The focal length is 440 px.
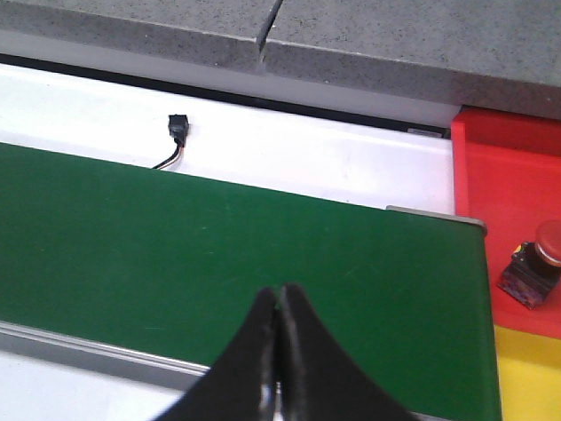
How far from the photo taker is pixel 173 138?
1.588 feet

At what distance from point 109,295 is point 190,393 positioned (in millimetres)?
257

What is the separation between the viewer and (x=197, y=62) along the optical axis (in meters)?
0.485

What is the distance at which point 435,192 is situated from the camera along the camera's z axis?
452 mm

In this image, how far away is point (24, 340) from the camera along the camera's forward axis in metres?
0.299

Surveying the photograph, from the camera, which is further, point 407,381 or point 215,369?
point 407,381

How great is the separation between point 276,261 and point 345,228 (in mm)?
61

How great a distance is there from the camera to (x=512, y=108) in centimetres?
44.3

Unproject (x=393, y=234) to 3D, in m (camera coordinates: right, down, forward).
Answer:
(0.087, 0.019, 0.338)

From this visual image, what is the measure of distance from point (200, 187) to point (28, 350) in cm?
17.2

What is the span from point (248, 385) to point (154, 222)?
28.5 cm

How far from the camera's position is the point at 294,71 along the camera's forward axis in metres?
0.466

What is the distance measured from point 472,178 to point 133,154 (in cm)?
36.4

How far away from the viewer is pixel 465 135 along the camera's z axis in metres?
0.489

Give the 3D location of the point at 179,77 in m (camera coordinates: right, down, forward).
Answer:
(-0.122, -0.161, 0.529)

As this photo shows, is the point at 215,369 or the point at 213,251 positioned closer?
the point at 215,369

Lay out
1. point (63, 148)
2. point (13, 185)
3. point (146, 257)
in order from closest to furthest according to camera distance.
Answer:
1. point (146, 257)
2. point (13, 185)
3. point (63, 148)

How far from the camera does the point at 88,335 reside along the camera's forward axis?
11.25 inches

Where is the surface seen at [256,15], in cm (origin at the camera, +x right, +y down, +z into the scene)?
(-2.7, -21.2, 47.3)

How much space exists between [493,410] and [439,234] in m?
0.125

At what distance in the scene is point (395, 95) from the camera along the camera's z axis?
466mm

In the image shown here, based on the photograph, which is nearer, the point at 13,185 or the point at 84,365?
the point at 84,365

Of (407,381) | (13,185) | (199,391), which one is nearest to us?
(199,391)
